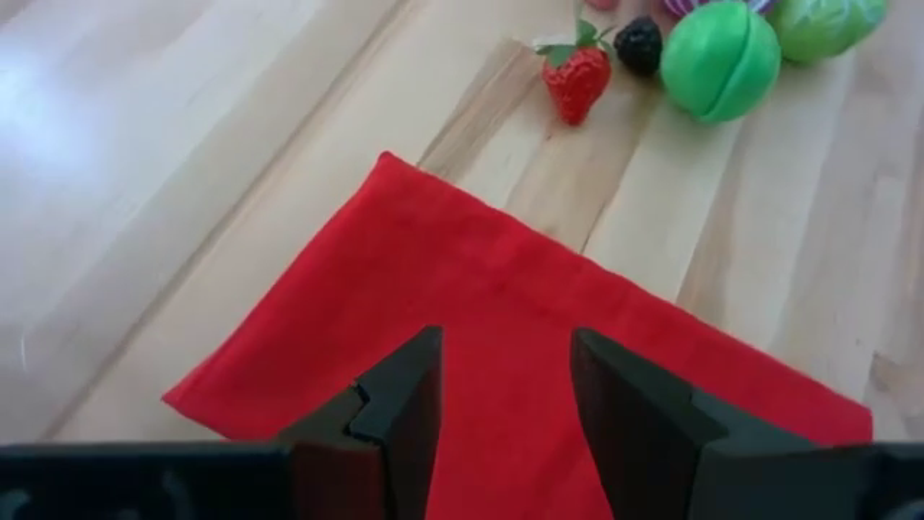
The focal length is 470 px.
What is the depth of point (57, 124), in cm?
21.3
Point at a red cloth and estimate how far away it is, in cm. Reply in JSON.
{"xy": [419, 259], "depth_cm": 19.8}
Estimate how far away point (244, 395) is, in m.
0.166
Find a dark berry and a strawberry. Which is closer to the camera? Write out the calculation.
Dark berry: at (640, 44), depth ~ 24.8 cm
Strawberry: at (575, 67), depth ~ 22.1 cm
Compare the depths: 22.1 < 24.8
Answer: strawberry
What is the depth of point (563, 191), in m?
0.229
